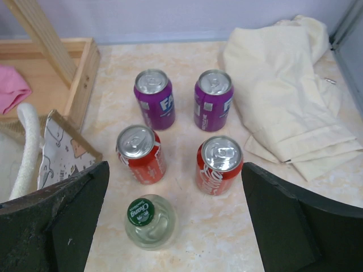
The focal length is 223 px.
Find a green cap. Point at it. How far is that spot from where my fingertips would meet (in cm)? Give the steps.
Where the fingertips would meet: pixel (176, 168), depth ~ 14.9 cm
Green cap: pixel (146, 222), depth ~ 20.7 cm
Forward = object depth - fingertip depth = 20.7 - 14.9 = 5.8 cm
Right of the fingertips ~ -2.9 cm
Down from the fingertips ~ 6.0 cm
Distance = sqrt(forward**2 + right**2 + down**2) = sqrt(5.8**2 + (-2.9)**2 + 6.0**2) = 8.8 cm
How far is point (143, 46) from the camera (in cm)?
56.8
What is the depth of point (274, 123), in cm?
40.1
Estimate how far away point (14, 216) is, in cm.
6.8
